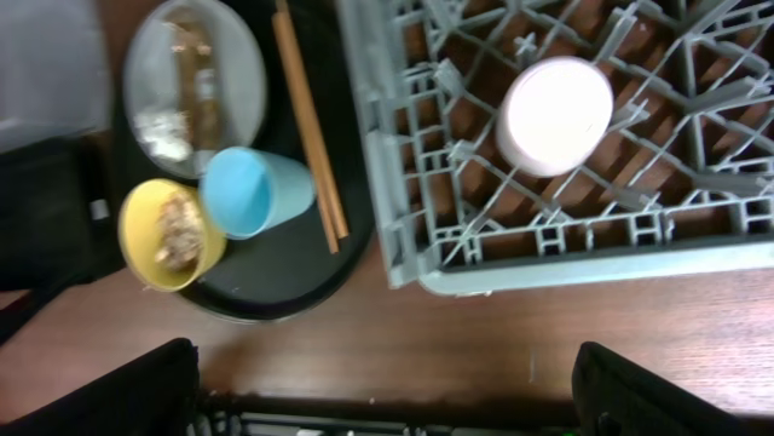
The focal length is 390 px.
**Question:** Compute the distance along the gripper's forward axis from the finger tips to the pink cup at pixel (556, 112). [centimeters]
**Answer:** 15.4

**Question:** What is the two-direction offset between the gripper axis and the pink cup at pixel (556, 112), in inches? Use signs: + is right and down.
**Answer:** (+3.8, -1.3)

